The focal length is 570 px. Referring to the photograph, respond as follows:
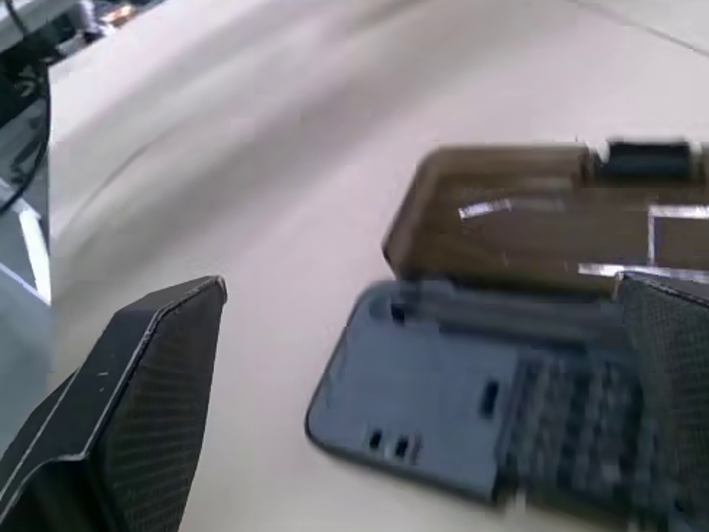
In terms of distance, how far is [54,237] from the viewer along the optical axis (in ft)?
1.333

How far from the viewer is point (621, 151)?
25.5 centimetres

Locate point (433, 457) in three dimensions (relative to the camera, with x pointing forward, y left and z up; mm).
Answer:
(197, -27, -66)

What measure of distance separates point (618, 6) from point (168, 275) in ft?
1.025

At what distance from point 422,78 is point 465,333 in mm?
204

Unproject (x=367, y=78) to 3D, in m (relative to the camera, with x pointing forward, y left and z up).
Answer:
(0.388, -0.009, 0.128)

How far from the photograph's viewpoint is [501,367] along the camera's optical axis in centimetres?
21.0

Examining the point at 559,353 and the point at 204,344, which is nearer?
the point at 204,344

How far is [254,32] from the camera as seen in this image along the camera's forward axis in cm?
50.4

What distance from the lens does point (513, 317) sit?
22.0cm

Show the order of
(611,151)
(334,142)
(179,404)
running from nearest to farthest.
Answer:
(179,404) < (611,151) < (334,142)

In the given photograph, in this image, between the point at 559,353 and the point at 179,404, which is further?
the point at 559,353

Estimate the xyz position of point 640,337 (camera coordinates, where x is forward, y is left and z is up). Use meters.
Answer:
(0.095, -0.047, -0.012)

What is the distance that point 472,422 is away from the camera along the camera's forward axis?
0.657ft

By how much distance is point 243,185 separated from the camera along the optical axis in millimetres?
358

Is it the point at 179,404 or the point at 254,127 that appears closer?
the point at 179,404

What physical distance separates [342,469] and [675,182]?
17.9cm

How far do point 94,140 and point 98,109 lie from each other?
0.195 feet

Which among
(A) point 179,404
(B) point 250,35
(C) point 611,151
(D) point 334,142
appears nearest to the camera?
(A) point 179,404

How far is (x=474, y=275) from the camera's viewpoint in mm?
244

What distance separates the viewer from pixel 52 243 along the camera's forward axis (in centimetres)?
40.2

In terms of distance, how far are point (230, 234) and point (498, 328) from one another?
0.174 meters

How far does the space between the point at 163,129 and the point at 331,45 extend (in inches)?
5.83
